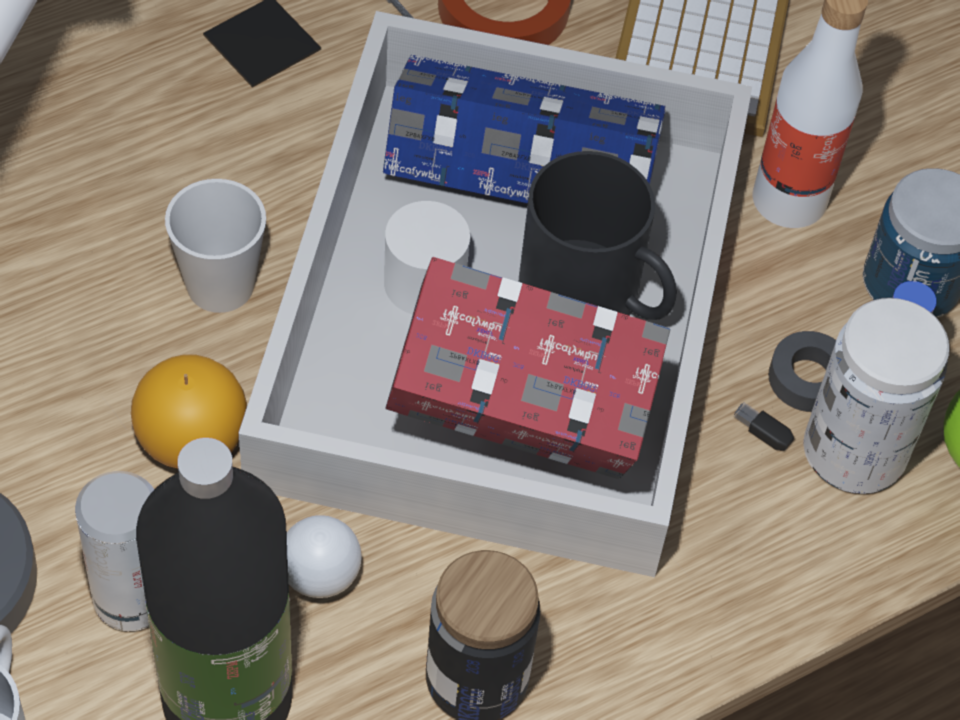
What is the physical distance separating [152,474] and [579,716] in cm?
35.1

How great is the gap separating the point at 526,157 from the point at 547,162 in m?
0.016

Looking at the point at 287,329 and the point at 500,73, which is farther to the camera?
the point at 500,73

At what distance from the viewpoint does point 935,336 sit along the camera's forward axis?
4.915ft

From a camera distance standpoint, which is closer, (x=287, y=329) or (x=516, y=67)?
(x=287, y=329)

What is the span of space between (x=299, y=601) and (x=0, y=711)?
0.214 m

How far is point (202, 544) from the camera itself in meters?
1.250

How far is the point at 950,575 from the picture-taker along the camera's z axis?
1.567 meters

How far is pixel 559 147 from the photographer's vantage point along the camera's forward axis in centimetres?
166.1

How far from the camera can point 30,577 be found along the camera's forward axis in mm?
1495

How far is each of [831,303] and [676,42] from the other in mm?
270

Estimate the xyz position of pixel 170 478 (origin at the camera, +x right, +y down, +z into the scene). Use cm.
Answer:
(-18.0, 6.9, 127.7)

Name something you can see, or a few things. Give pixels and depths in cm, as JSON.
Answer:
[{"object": "ball", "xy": [322, 556], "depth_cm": 148.7}]

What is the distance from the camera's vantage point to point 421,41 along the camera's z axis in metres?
1.728

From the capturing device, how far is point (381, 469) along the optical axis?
59.44 inches

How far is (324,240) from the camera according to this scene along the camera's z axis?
5.344ft

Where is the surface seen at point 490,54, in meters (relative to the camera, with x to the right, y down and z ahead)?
(0.008, -0.239, 1.724)

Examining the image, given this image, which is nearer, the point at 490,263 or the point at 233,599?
the point at 233,599
